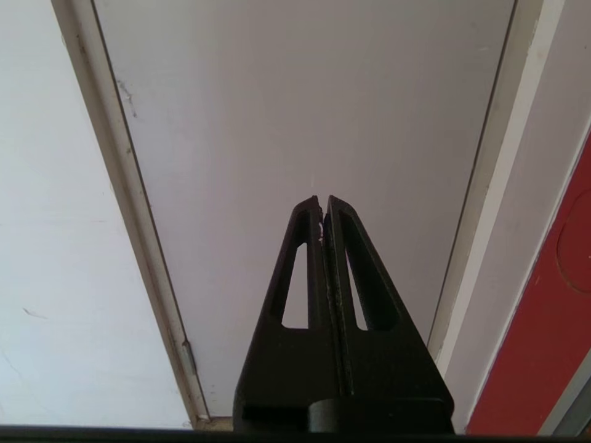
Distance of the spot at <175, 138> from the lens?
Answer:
57.6cm
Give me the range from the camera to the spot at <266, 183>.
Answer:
62.0cm
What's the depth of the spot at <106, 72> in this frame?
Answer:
52.2cm
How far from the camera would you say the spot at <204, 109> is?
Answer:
55.2cm
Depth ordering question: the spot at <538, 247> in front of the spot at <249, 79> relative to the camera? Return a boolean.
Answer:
false
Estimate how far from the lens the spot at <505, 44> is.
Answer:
51.7cm
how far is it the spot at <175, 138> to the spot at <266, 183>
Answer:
14.9cm
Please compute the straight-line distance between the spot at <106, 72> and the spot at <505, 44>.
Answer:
51.9cm
